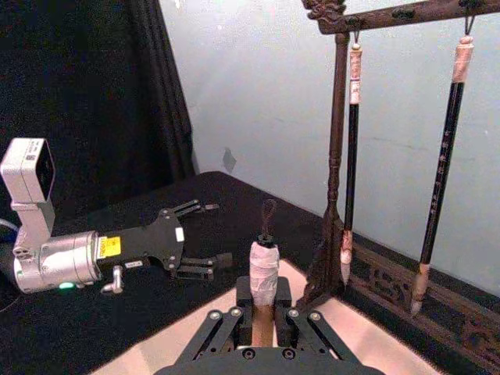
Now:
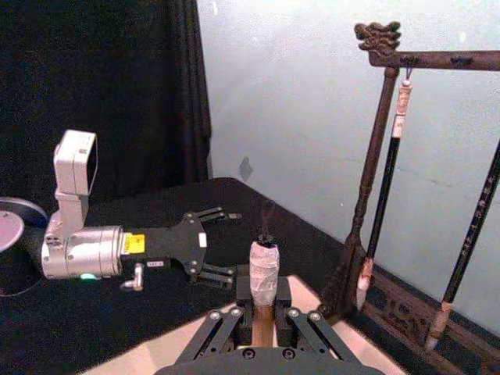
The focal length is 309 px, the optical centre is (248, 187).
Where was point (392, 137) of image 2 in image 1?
[351, 104]
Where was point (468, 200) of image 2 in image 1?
hidden
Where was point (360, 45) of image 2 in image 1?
[309, 15]
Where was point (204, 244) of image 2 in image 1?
[181, 239]
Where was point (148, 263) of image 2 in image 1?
[126, 264]
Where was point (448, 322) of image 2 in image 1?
[428, 283]
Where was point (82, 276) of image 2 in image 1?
[61, 285]
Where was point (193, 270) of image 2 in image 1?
[171, 266]
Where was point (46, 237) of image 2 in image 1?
[15, 251]
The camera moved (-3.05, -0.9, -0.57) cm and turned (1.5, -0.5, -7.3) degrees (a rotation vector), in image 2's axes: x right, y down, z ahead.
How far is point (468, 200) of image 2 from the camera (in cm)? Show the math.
In image 1: hidden, so can't triangulate
Depth by eye ≈ 39.9 cm
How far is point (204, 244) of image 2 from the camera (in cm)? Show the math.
In image 1: (181, 239)
Lens distortion: small
With the camera's turn undone = (181, 239) rotated by (-1.5, 0.5, 7.3) degrees = (177, 238)
Parallax in x = 177 − 204 = -27 px
Pixels from centre = 177 − 248 = -71 px
Depth = (focal length × move right − pixels from centre × move ahead) / parallax = (309 × (-3.05) − (-71) × (-0.57)) / (-27) = (-942.45 − 40.47) / (-27) = -982.92 / (-27) = 36.4 cm
